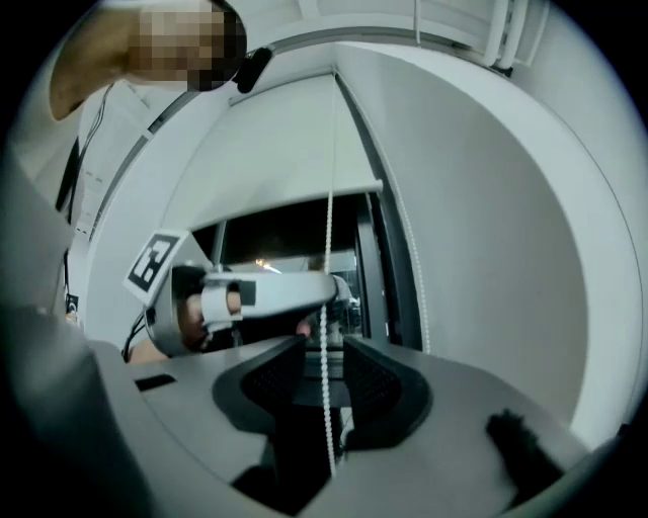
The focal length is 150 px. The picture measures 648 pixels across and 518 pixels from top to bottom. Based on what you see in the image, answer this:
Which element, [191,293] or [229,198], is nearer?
[191,293]

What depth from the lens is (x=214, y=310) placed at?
96mm

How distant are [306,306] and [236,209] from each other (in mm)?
322

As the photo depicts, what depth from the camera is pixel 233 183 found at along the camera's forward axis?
35.4 cm

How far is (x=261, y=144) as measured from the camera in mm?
394

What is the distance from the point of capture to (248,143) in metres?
0.415

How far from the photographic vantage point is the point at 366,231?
31.6cm

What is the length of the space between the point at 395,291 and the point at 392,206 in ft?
0.537

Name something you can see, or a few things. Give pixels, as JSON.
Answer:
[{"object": "bead chain", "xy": [328, 252]}]

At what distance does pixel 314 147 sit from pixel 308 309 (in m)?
0.398

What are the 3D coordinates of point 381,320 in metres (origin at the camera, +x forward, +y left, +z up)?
(0.267, -0.105, -0.116)

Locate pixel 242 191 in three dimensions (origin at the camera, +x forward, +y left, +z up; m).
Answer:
(0.335, 0.205, 0.167)

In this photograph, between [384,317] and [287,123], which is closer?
[384,317]

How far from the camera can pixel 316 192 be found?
29.2 cm

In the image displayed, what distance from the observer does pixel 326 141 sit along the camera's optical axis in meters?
0.342

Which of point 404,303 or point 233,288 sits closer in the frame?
point 233,288

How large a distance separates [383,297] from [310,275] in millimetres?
210

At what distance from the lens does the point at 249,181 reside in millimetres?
342
